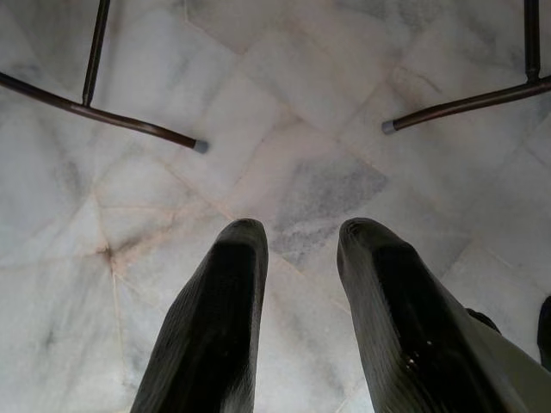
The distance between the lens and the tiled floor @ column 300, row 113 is 74.7 centimetres.
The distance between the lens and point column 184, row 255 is 73.0 centimetres.
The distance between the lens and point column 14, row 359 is 75.9 centimetres.
